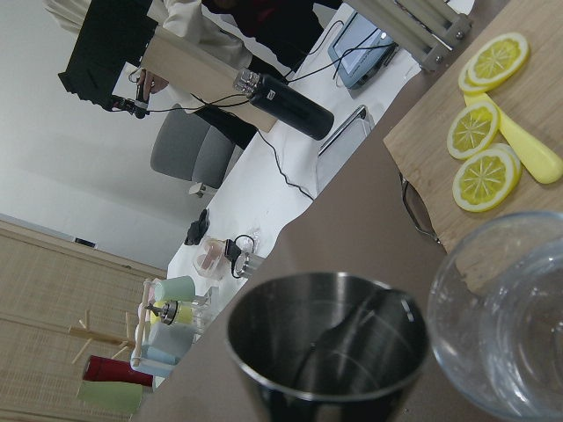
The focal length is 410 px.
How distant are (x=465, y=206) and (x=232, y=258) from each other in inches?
28.24

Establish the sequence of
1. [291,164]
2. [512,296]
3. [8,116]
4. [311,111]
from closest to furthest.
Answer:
[512,296]
[311,111]
[291,164]
[8,116]

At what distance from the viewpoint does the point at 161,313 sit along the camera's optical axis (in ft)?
2.828

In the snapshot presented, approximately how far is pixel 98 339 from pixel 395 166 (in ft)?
3.330

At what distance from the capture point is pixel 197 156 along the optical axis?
2361 mm

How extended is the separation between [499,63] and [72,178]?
106.25 inches

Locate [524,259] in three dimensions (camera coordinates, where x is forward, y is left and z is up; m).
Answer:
(0.143, -0.085, -0.016)

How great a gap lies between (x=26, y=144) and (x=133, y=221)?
796mm

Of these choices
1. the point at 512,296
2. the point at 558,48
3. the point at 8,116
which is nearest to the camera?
the point at 512,296

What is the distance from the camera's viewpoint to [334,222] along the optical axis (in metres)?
0.565

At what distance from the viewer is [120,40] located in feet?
3.307

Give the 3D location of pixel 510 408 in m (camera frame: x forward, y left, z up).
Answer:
(0.135, -0.076, -0.065)

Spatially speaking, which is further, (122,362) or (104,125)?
(104,125)

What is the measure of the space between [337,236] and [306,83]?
26.69 inches

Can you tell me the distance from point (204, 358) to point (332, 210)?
0.394m

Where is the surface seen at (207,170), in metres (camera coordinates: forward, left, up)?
(2.321, 0.424, 0.241)

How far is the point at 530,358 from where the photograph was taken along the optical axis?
14.6 cm

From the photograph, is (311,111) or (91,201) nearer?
(311,111)

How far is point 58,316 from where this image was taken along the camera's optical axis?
5.841ft

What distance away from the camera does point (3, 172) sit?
2.496m

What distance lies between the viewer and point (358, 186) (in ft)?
1.807

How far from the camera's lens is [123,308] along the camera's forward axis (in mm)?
1971

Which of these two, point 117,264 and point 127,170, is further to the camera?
point 127,170
